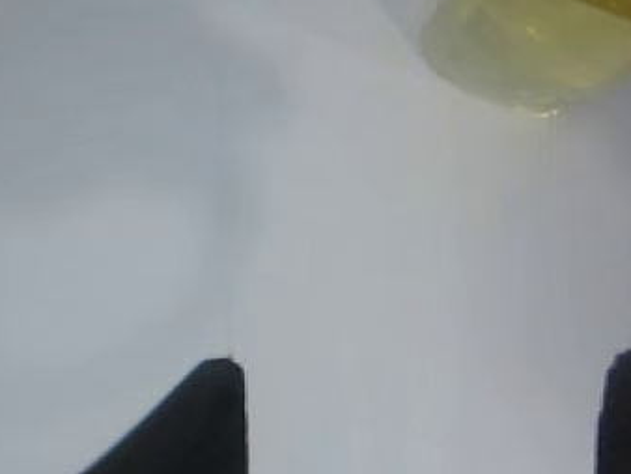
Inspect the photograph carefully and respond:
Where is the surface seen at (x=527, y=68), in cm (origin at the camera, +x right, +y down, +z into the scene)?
(5.8, -4.6, 24.5)

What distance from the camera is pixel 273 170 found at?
0.30m

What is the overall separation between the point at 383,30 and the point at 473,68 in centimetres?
4.4

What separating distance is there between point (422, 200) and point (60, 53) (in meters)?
0.12

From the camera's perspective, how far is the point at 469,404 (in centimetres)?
30.4

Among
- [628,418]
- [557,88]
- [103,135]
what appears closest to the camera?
[628,418]

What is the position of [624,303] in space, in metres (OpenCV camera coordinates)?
(0.105, 0.023, 0.306)

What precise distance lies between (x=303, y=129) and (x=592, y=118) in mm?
99

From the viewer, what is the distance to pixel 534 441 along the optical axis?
30.5 centimetres

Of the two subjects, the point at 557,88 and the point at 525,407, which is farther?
the point at 525,407

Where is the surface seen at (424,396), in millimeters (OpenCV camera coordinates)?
(36, 52, 303)

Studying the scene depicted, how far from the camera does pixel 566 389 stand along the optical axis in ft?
1.00

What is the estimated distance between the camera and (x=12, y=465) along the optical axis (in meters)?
0.30

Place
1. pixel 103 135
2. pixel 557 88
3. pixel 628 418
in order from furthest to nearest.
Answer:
1. pixel 103 135
2. pixel 557 88
3. pixel 628 418

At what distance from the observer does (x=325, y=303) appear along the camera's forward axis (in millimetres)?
302

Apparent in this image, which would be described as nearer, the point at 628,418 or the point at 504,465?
the point at 628,418

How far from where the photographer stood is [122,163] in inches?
11.79

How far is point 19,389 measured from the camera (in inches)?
11.77

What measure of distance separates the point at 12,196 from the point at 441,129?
5.43 inches

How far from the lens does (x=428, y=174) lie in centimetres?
30.3

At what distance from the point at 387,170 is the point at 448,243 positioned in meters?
0.03

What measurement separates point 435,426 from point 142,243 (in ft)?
0.37

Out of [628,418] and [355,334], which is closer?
[628,418]
